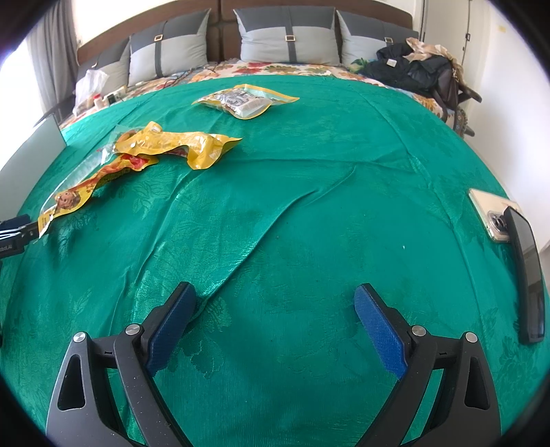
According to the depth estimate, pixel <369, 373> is 8.4 cm from the camera.
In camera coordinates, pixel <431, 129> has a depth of 26.2 cm.
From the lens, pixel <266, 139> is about 21.0 cm away.
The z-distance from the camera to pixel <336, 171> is 17.7 cm.
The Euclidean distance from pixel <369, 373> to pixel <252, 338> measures 6.6 cm.
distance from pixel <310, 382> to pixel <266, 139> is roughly 21.3 cm
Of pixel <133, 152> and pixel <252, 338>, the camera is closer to pixel <252, 338>.
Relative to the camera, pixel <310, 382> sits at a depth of 8.4 cm.
